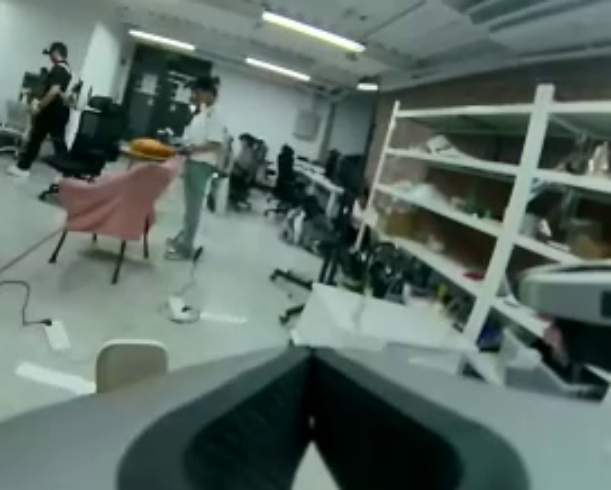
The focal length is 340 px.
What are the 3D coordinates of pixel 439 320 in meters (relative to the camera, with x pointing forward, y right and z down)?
(2.338, 0.939, 0.551)

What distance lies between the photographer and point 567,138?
231.1 centimetres

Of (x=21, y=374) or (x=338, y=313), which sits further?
(x=338, y=313)

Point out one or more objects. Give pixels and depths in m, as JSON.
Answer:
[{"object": "lid", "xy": [129, 365], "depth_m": 0.826}]

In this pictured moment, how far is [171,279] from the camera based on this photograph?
8.322ft

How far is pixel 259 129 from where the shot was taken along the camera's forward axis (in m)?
5.536

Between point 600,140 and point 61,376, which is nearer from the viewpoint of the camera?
point 61,376

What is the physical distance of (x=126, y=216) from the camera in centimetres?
215.5

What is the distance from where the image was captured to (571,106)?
5.392ft

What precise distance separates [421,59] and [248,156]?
10.151ft

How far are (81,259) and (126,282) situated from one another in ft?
1.463

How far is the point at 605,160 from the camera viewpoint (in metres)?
1.540

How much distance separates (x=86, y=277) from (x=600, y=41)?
167.82 inches

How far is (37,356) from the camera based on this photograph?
1342mm

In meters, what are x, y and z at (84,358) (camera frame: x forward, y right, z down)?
(1.467, -1.049, 0.578)

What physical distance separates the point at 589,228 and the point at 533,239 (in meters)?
0.441

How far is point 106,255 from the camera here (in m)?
2.535

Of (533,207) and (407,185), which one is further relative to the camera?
(407,185)
